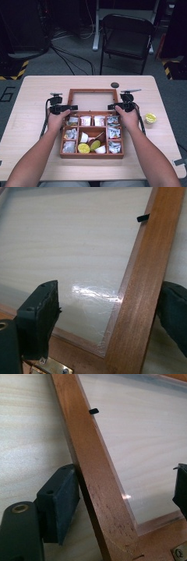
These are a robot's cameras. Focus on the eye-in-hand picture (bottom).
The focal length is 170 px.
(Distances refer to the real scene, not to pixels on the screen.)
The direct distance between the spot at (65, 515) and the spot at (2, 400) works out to 3.8 inches.
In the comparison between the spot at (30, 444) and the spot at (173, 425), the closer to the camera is the spot at (30, 444).
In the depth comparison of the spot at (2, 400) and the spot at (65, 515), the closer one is the spot at (65, 515).
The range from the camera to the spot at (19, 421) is 4.9 inches.
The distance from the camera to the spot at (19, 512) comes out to 2.6 inches.
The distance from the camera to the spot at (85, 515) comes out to 4.4 inches.
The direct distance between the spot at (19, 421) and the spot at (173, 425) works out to 6.7 inches.
